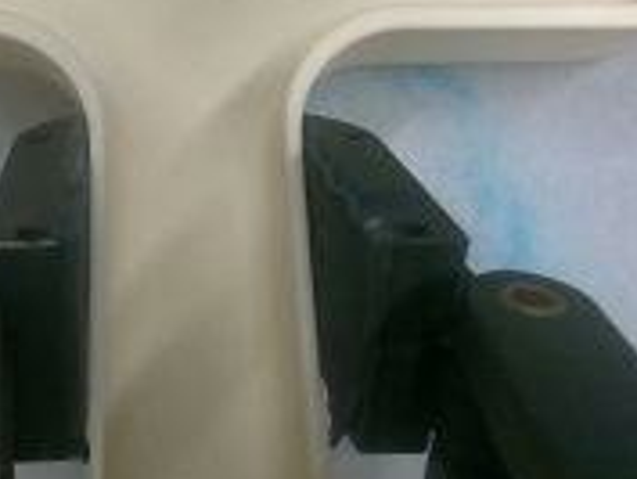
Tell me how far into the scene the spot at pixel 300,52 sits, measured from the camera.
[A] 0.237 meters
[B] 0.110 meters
B
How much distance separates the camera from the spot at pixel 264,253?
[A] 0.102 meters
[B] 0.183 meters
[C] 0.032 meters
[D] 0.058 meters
A
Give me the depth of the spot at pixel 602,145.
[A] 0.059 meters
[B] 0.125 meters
B
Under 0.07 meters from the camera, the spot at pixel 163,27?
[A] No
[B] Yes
A
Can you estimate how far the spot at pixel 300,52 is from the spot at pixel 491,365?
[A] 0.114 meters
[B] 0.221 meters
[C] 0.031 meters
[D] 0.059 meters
D
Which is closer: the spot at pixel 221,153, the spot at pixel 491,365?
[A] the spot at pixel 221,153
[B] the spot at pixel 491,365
B
